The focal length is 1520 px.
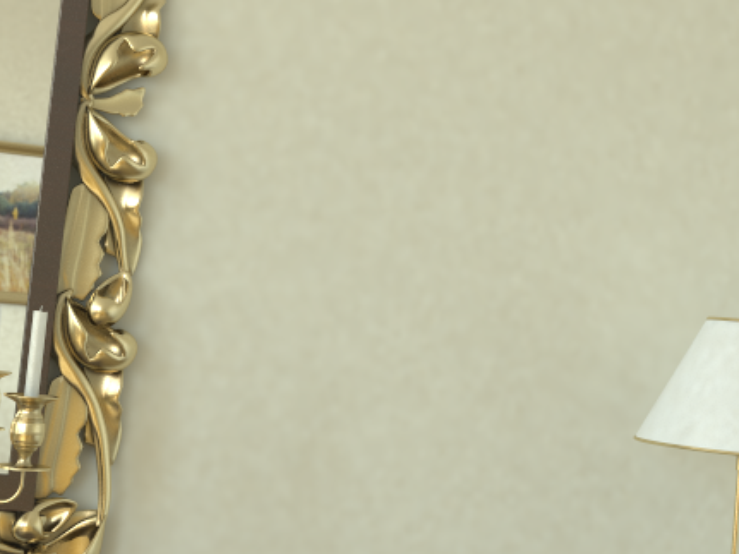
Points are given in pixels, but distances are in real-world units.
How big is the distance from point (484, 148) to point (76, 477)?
0.95m

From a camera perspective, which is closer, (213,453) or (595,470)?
(213,453)

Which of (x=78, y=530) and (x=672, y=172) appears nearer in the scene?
(x=78, y=530)

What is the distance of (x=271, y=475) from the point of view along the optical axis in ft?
8.92

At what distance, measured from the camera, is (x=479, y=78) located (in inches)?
112

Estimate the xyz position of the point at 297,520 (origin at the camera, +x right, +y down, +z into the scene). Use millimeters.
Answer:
(-127, 432, 2736)

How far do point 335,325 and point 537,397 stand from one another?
0.43m

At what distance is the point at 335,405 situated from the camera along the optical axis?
2.76 meters

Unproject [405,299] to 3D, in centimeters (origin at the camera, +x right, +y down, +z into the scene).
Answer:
(7, 4, 280)

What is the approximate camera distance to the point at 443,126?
9.28 feet

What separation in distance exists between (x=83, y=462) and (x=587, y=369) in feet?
3.17

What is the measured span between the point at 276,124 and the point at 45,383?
61 cm

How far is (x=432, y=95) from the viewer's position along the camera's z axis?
2821 millimetres

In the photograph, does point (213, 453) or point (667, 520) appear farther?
point (667, 520)

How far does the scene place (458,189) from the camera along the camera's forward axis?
284 cm

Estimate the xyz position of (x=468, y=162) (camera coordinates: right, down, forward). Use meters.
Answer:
(0.19, -0.22, 2.84)

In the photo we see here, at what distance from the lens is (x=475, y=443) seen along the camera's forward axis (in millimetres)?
2851

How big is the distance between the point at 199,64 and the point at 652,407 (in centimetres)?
110

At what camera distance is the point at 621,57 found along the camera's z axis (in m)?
2.95

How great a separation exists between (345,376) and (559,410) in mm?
438

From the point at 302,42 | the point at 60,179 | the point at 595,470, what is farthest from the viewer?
the point at 595,470

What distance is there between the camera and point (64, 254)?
256 centimetres

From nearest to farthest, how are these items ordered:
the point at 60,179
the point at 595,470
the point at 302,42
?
the point at 60,179 < the point at 302,42 < the point at 595,470
